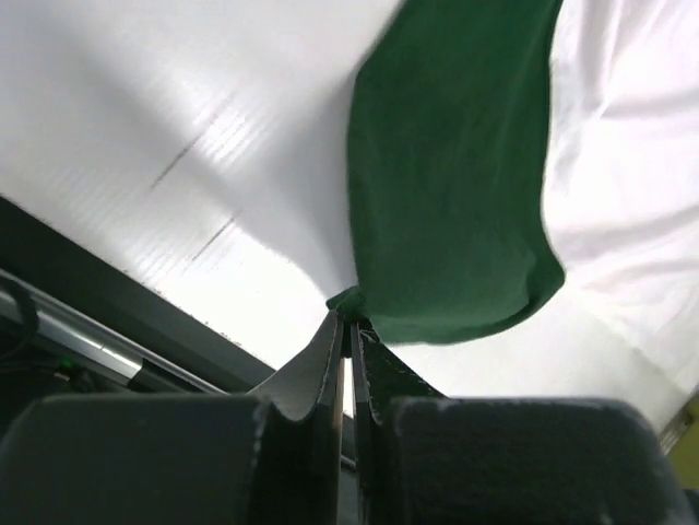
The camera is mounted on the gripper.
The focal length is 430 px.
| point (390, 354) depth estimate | 10 centimetres |
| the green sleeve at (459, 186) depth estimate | 28 centimetres |
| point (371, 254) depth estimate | 27 centimetres |
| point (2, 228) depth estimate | 19 centimetres |
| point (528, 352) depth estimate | 38 centimetres |
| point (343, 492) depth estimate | 9 centimetres |
